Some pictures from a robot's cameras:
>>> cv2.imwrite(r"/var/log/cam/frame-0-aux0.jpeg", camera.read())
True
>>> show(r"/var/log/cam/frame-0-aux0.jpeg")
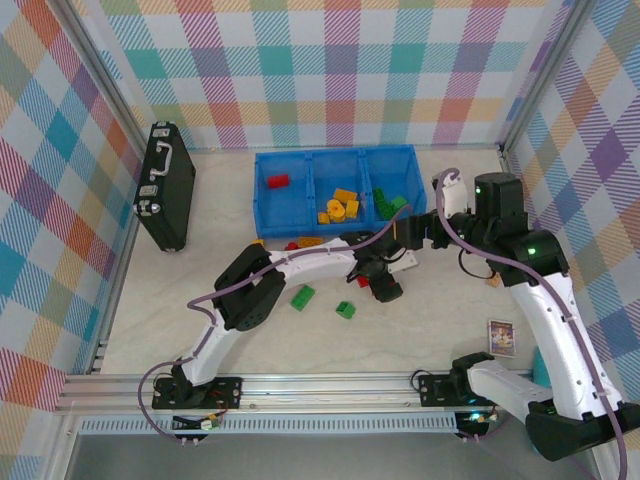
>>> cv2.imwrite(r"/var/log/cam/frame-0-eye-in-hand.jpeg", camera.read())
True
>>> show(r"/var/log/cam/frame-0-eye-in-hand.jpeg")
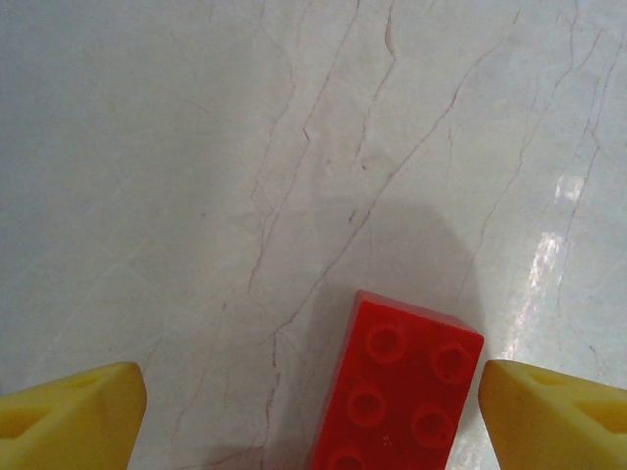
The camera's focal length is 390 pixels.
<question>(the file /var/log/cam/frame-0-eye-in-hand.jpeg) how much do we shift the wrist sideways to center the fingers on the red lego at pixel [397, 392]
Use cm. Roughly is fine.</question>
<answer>2 cm right.</answer>
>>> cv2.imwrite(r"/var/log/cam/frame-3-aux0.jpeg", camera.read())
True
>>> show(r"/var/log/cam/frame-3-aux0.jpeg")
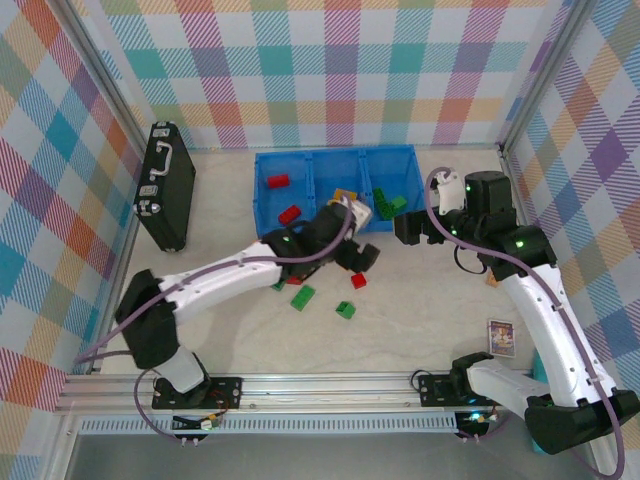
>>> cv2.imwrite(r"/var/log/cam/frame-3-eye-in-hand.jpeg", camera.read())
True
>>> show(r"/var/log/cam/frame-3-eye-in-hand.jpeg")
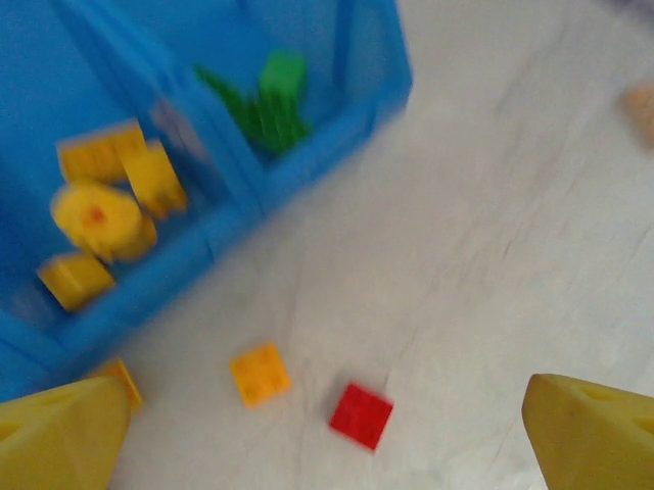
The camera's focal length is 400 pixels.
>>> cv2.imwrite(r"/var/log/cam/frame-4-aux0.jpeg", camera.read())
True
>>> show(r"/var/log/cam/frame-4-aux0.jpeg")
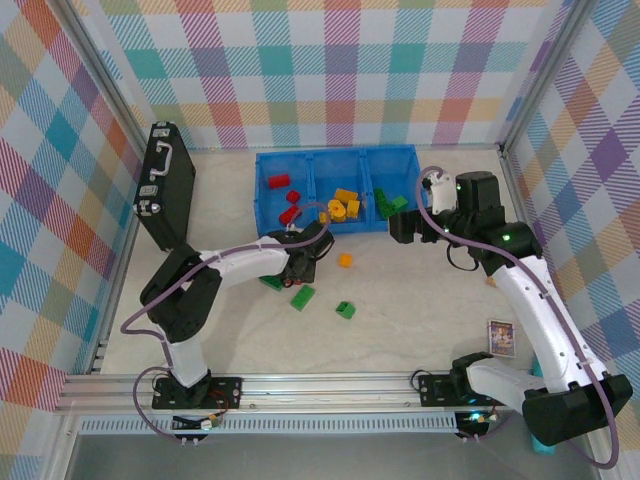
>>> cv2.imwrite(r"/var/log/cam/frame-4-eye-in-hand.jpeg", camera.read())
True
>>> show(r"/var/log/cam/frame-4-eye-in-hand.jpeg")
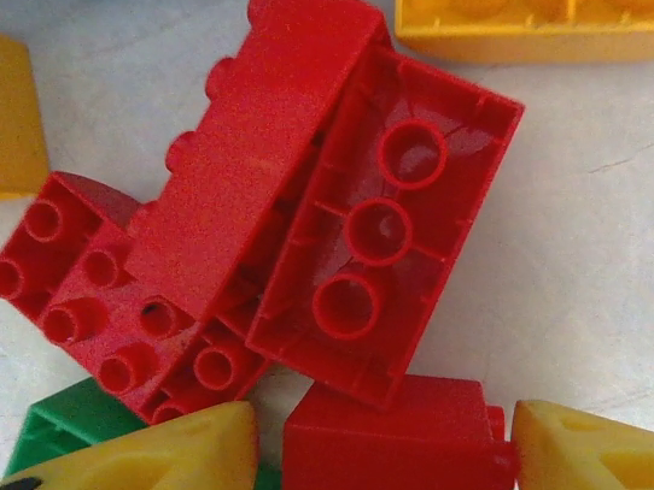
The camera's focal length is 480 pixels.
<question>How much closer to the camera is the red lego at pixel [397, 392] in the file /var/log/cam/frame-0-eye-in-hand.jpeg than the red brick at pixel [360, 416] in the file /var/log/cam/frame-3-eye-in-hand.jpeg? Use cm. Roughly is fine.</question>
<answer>15 cm.</answer>
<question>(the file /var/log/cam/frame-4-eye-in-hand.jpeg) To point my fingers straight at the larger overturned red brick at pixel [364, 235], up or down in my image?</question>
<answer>Up.</answer>
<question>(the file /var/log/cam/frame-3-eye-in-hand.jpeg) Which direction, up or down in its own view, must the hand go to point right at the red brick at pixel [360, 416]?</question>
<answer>Down.</answer>
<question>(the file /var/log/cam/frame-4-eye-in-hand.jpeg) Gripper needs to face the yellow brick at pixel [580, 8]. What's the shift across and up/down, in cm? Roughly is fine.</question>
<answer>4 cm right, then 7 cm up.</answer>
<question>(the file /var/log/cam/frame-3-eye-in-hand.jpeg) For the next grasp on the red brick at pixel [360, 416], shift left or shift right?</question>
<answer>Right.</answer>
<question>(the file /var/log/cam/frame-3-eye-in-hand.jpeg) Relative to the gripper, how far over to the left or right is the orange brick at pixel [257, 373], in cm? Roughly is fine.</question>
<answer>4 cm left.</answer>
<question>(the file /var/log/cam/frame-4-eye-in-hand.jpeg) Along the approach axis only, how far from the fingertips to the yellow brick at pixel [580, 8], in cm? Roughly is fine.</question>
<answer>3 cm.</answer>
